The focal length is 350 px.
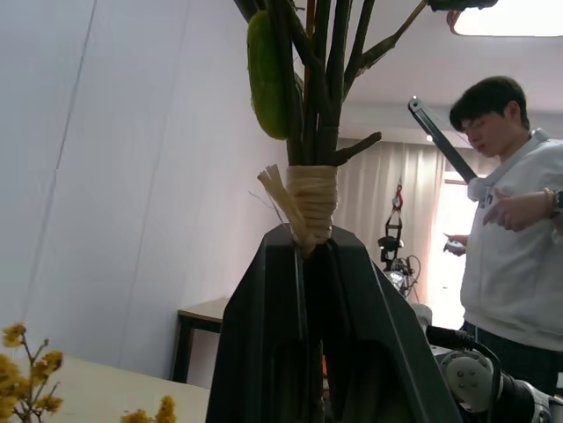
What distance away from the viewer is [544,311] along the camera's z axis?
941 millimetres

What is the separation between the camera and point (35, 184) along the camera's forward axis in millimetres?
686

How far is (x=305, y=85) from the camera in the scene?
0.087m

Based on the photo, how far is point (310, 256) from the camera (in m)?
0.080

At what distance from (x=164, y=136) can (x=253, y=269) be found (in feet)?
3.603

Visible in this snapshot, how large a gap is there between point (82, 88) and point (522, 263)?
1229mm

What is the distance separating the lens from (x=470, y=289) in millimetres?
1091

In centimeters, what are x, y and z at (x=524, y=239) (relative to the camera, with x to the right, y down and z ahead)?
(69.8, 7.5, 97.6)

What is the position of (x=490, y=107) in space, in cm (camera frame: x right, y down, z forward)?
(65.3, -33.1, 106.3)

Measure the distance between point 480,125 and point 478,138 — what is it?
0.042 m

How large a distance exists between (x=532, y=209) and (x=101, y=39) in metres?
1.147

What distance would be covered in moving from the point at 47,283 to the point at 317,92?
33.63 inches

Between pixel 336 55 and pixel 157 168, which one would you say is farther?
pixel 157 168

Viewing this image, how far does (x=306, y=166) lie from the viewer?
8.5 cm

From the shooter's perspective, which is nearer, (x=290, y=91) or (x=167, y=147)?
(x=290, y=91)

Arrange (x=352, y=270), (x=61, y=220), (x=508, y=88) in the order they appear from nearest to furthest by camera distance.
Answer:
(x=352, y=270), (x=61, y=220), (x=508, y=88)

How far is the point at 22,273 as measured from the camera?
678 mm

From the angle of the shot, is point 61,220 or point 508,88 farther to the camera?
point 508,88

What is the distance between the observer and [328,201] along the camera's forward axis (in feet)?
0.275

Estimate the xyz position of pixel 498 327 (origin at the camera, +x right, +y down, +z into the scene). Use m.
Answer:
(0.640, 0.337, 1.003)

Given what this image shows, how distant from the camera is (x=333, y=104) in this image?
0.086 m

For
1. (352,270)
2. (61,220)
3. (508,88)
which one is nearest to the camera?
(352,270)

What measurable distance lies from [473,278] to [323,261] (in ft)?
3.910
